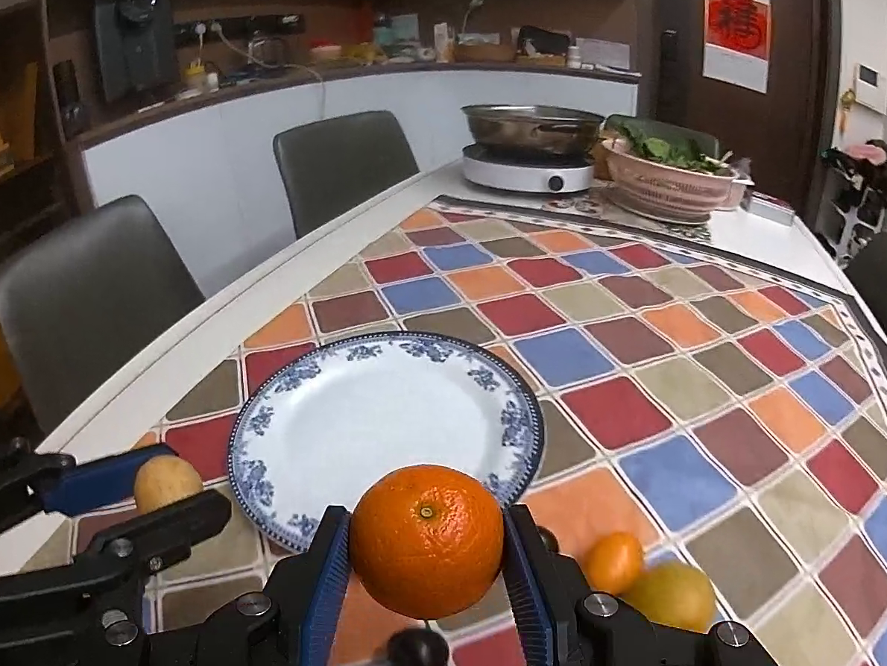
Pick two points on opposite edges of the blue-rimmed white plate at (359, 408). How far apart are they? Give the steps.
Actual span ~ 21.8 cm
Opposite edges: (229, 466), (534, 397)
Span in the image = sqrt((534 - 229)**2 + (466 - 397)**2) = 313 px
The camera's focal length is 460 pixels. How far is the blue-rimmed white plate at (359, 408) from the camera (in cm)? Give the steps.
Depth = focal length * actual span / span in the image = 460 * 21.8 / 313 = 32.0 cm
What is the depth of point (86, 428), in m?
0.344
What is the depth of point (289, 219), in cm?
121.7
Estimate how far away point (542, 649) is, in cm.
7.1
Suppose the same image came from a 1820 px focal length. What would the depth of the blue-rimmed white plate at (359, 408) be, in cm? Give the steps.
Depth = focal length * actual span / span in the image = 1820 * 21.8 / 313 = 126.8 cm
